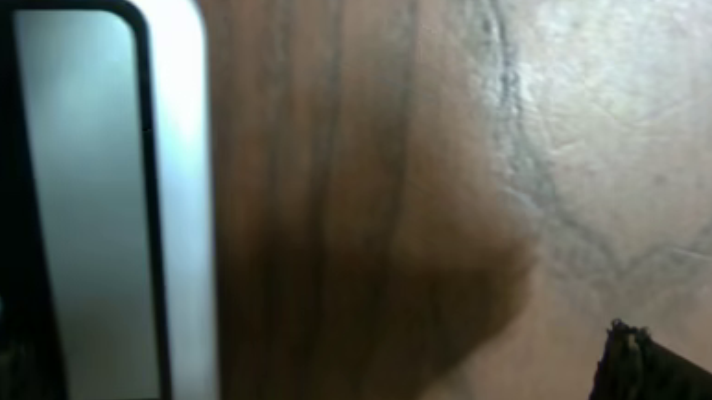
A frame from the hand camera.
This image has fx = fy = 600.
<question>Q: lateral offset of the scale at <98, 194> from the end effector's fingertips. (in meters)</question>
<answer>left 0.032</answer>
